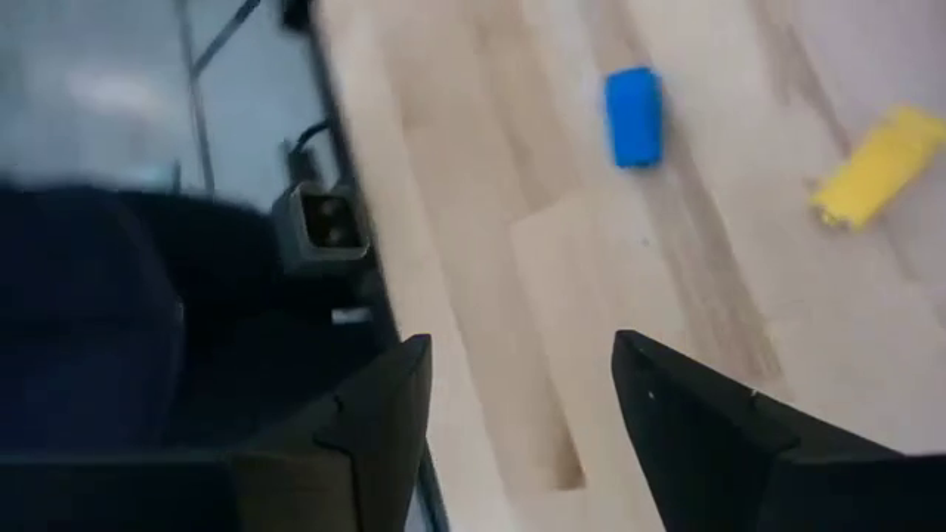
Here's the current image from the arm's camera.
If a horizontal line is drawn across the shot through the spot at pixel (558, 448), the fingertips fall above it.
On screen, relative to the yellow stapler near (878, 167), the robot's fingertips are lower.
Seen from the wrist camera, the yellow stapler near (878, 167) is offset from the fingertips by 115 mm right.
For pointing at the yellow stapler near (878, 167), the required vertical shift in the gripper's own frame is up.
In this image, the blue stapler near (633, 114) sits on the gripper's right.
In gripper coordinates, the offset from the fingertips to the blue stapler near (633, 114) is 52 mm right, 47 mm up and 104 mm forward.
